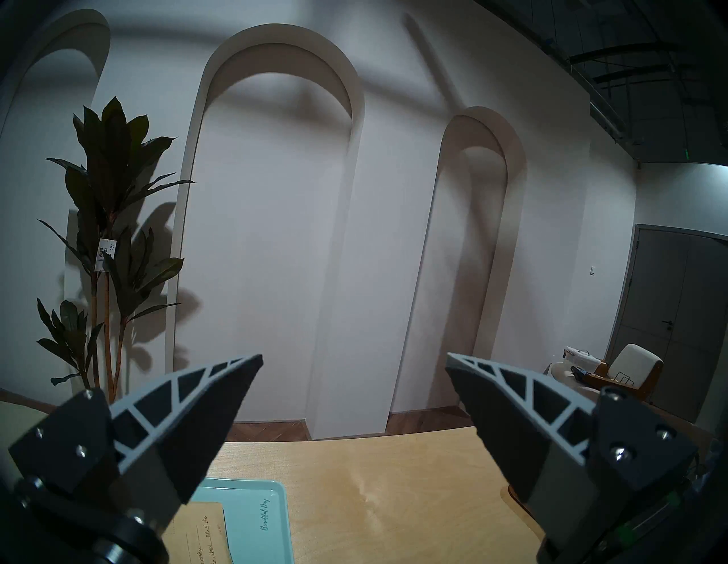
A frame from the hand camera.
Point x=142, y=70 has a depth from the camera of 94.9 cm.
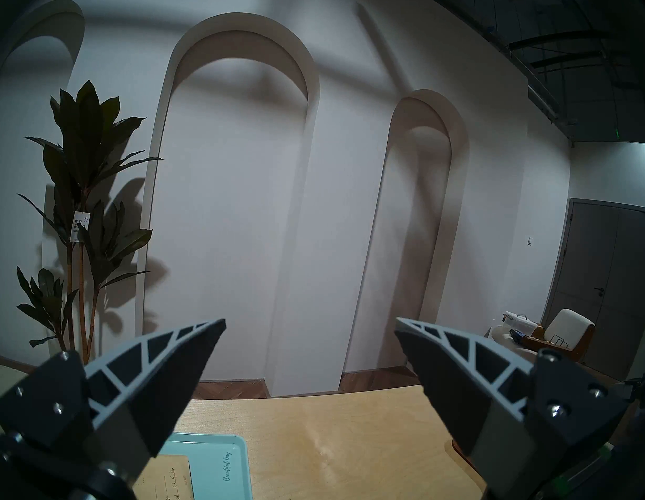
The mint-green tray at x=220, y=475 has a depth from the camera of 33.0 cm.
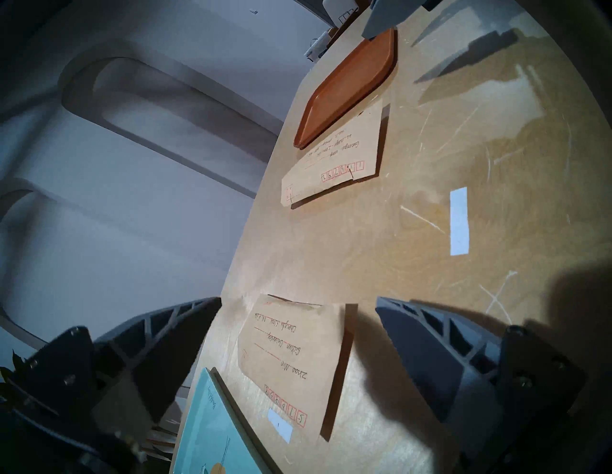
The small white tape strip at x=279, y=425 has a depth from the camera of 18.7 cm.
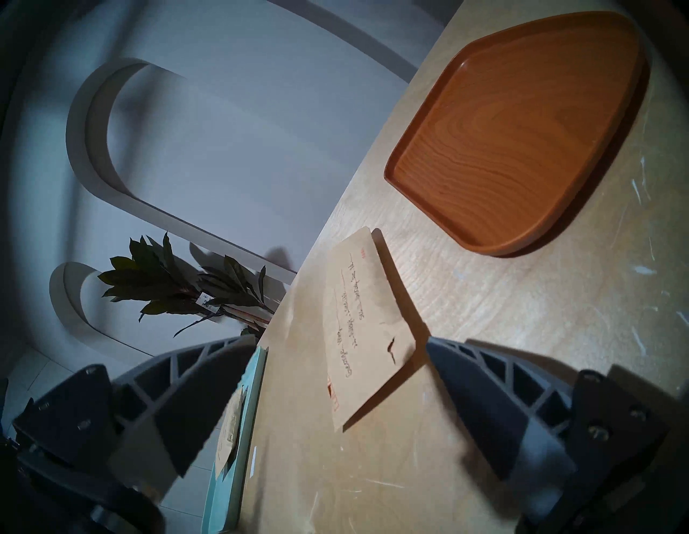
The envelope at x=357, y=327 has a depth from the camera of 18.3 cm.
